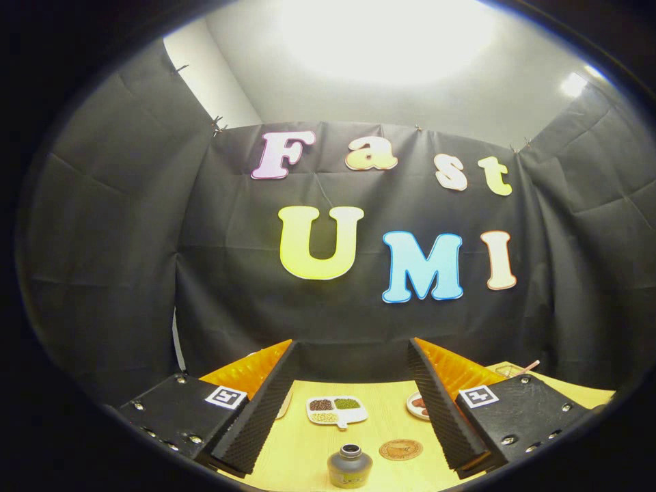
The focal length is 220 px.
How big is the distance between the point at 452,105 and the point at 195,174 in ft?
6.703

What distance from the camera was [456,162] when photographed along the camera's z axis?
88.5 centimetres

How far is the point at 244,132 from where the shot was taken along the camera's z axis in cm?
97.0

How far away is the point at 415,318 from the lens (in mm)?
697

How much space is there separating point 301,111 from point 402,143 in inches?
58.34

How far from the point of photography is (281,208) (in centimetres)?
82.3

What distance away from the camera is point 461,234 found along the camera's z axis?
30.59 inches

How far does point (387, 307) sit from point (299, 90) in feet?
7.106

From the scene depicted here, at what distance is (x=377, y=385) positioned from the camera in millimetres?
526

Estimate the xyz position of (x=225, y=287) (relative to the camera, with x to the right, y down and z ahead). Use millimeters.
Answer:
(-379, 166, 746)

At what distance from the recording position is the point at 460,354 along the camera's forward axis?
64.8 cm

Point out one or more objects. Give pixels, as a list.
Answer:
- round coaster (400, 449)
- dark bottle (349, 467)

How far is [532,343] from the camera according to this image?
2.015 ft

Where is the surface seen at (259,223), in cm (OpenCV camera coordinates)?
(-25.7, -9.8, 80.6)

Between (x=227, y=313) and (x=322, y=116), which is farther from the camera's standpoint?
(x=322, y=116)

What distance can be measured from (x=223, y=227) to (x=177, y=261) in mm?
268

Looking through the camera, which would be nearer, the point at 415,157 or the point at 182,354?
the point at 182,354
